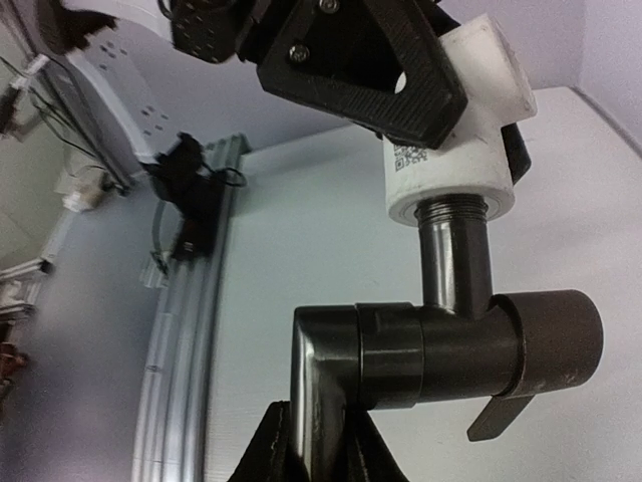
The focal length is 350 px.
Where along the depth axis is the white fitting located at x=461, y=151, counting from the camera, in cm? Roughly 7.9 centimetres.
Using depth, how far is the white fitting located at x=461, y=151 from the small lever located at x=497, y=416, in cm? They're about 8.8 centimetres apart.
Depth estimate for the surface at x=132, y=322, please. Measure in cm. It's about 47.6 centimetres away.
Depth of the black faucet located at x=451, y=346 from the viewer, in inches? It's about 2.9 inches away.
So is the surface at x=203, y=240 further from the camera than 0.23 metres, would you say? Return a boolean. True
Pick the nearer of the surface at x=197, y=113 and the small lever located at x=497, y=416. The small lever located at x=497, y=416.
